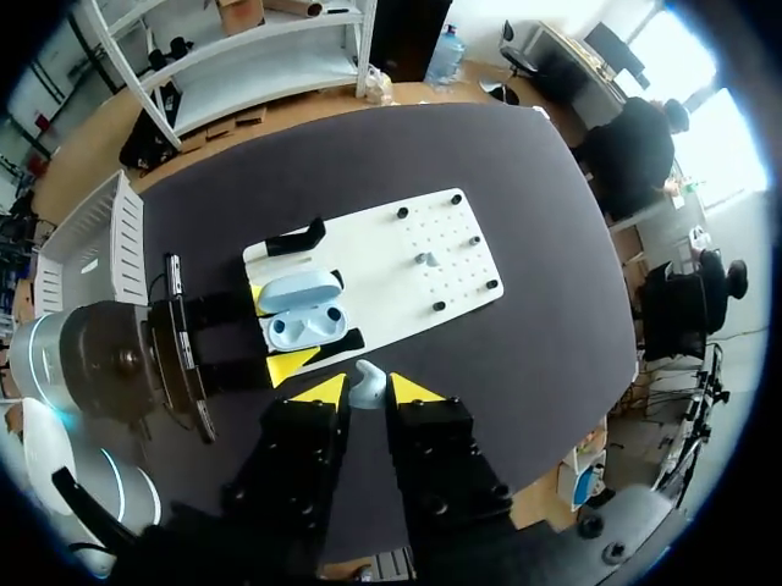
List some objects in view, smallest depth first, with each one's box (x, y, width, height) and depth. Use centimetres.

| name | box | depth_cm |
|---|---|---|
| white pegboard | [243, 189, 260, 183] | 30.1 |
| cardboard box | [181, 132, 25, 22] | 103.7 |
| cardboard box | [206, 118, 30, 22] | 106.7 |
| cardboard box | [235, 105, 31, 22] | 109.1 |
| clear plastic bag | [367, 65, 26, 40] | 112.9 |

